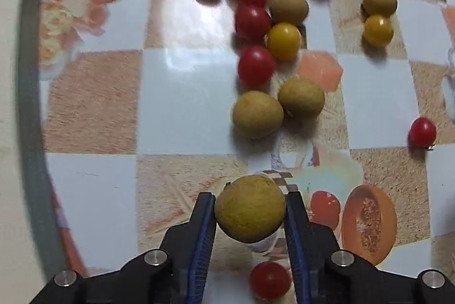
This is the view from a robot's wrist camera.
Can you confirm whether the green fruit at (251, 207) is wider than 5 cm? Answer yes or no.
No.
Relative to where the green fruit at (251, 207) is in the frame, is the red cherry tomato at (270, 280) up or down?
down
